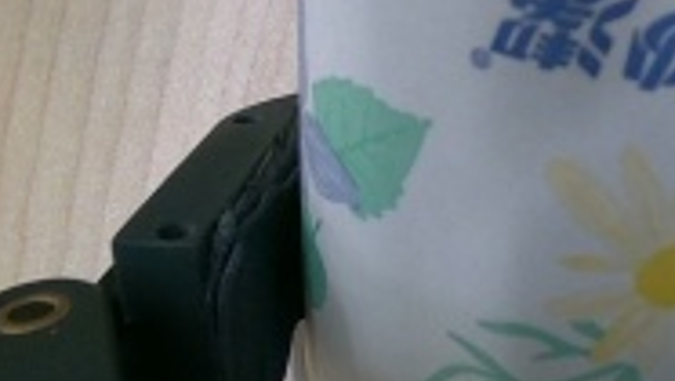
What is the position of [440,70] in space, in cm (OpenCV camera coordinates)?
(0.6, -0.7, 4.3)

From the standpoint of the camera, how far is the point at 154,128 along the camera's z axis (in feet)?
0.500

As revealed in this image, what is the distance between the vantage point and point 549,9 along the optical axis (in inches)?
1.50

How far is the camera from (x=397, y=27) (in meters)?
0.044

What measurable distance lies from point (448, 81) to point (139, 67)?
0.119 m

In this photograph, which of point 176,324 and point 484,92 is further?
point 176,324

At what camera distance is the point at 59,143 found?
155mm

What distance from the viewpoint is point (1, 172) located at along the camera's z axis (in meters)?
0.156

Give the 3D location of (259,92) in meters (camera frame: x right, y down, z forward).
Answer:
(-0.014, -0.018, 0.150)

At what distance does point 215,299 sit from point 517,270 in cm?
2.5

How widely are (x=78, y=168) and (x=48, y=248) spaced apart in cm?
1.5

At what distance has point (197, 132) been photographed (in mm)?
151

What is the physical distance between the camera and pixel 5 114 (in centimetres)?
15.6

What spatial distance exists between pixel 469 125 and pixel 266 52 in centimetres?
11.0

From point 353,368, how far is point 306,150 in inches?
0.69

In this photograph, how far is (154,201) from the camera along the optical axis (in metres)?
0.069

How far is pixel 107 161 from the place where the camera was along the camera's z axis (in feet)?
0.502

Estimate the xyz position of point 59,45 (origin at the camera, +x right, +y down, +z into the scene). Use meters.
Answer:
(-0.050, -0.027, 0.156)
